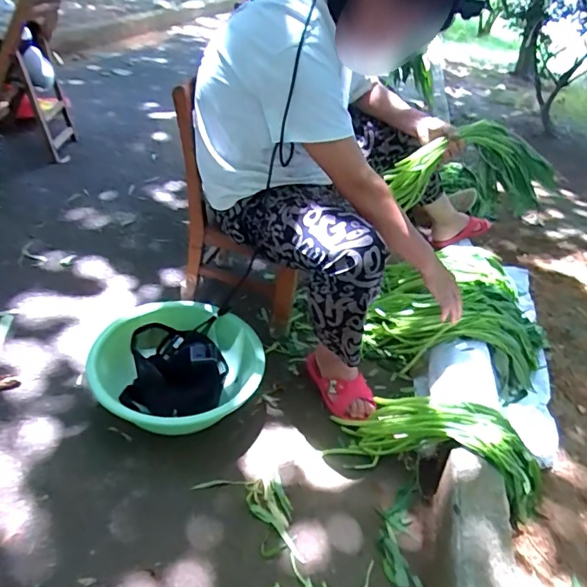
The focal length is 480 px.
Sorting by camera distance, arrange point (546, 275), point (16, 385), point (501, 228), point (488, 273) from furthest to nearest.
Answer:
point (501, 228), point (546, 275), point (488, 273), point (16, 385)

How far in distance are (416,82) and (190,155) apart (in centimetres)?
129.9

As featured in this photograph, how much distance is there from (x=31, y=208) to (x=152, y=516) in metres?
1.17

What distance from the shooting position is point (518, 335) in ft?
3.81

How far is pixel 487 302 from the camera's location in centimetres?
120.7

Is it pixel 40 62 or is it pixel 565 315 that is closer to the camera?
pixel 565 315

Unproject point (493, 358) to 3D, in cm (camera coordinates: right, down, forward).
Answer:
(47.3, 15.4, 113.8)

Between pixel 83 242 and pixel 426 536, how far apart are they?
121.2 cm

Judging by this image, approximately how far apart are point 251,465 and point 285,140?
2.061ft

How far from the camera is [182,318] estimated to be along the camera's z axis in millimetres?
1099

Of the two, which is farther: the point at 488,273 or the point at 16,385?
the point at 488,273

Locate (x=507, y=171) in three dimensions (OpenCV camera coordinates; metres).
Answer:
(0.484, -0.275, 1.084)

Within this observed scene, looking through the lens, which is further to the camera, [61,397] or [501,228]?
[501,228]

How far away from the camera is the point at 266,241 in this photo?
96.7 centimetres

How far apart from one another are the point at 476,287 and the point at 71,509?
3.405ft

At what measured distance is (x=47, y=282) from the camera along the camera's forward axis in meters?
1.29

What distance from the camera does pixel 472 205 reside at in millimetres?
1585

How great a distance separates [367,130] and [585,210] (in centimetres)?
131.0

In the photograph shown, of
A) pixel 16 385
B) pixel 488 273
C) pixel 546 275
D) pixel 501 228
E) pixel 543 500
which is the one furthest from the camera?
pixel 501 228

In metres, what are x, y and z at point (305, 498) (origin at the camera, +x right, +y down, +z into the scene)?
(0.023, 0.382, 0.896)

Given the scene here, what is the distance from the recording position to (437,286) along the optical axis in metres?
1.00

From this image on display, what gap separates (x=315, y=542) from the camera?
83.7 cm

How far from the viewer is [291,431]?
1.01 metres
